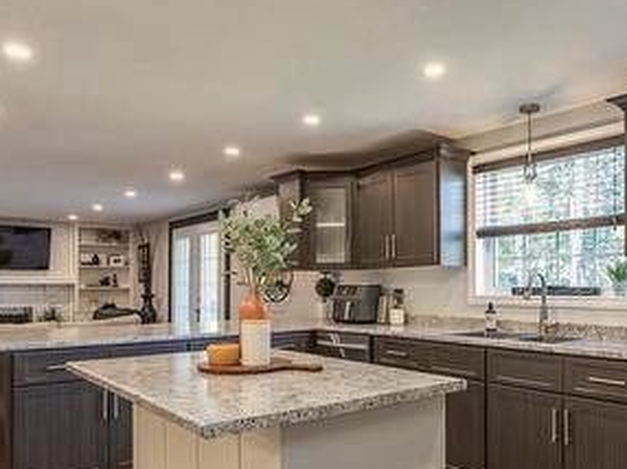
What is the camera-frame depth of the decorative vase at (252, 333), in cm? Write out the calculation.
Opposite edges: (252, 289), (254, 368)
True span parallel to the image plane ≈ 30.7 cm
Span in the image = sqrt((254 - 252)^2 + (368 - 289)^2) = 79 px
Focal length ≈ 550 px
Depth = focal length * true span / span in the image = 550 * 30.7 / 79 = 213.7 cm
